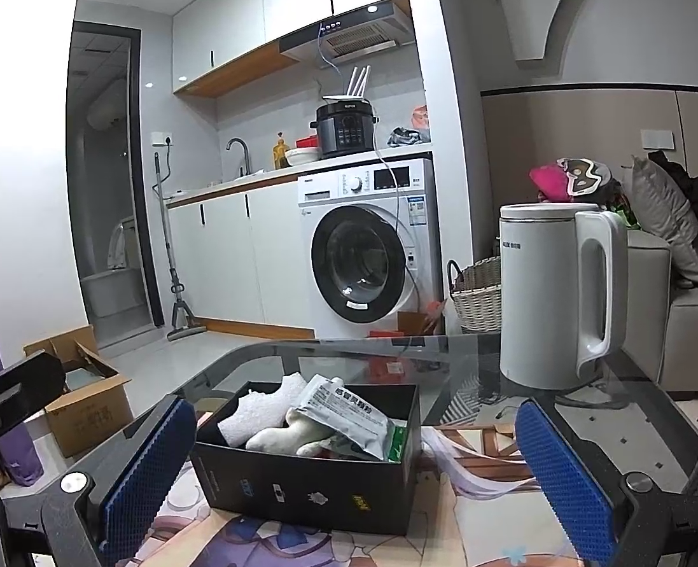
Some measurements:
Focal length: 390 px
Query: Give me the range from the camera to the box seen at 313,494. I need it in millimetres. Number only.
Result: 250
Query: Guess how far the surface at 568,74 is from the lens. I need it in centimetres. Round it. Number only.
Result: 149
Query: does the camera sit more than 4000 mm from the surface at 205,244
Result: No.
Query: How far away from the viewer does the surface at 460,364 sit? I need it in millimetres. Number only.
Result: 548
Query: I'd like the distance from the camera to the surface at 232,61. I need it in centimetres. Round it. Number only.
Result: 202
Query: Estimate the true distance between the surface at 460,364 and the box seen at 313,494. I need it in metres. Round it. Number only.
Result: 0.35
